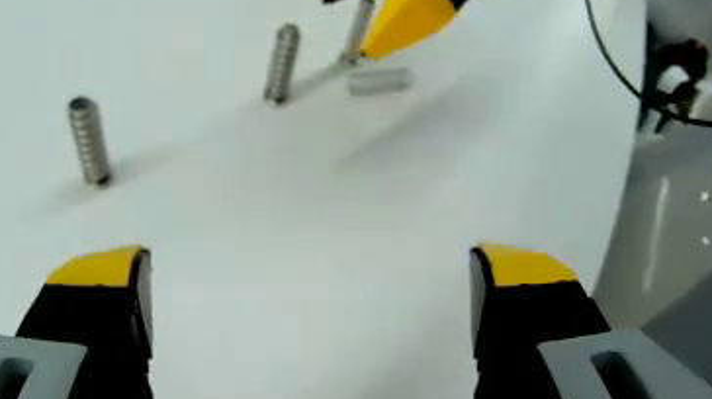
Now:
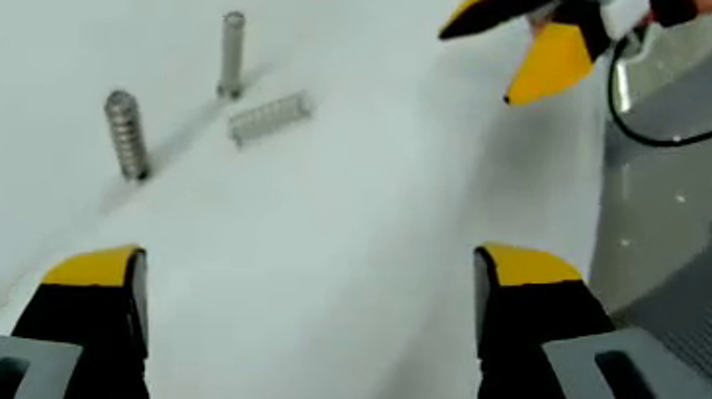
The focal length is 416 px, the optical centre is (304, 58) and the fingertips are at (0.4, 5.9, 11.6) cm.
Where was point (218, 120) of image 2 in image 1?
[340, 75]
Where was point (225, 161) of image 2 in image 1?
[341, 107]
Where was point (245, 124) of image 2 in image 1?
[359, 83]
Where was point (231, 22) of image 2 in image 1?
[364, 5]
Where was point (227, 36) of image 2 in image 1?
[359, 15]
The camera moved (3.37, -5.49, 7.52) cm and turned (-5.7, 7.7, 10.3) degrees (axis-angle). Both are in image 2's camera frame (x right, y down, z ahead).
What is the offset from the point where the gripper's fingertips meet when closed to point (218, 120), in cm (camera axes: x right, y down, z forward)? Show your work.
Match in image 1: (340, 75)
Lens distortion: small
Without the rotation = (340, 75) rotated by (5.7, -7.7, -10.3) degrees = (283, 32)
Disparity in y = 32 - 120 = -88 px
Pixels from centre = 32 - 58 = -26 px
Depth = (focal length × move down - pixels from centre × move ahead) / disparity = (416 × (-5.49) - (-26) × 7.52) / (-88) = (-2283.84 - (-195.52)) / (-88) = -2088.32 / (-88) = 23.7 cm
Right of the camera = (x - centre x) × depth / focal length = (218 - 304) × 23.7 / 416 = -4.9 cm
Down from the camera = (y - centre y) × depth / focal length = (120 - 58) × 23.7 / 416 = 3.5 cm
Offset = (right, down, depth) - fingertips = (-4.9, 3.5, 23.7) - (0.4, 5.9, 11.6) = (-5.3, -2.4, 12.1) cm
Between the fingers? no
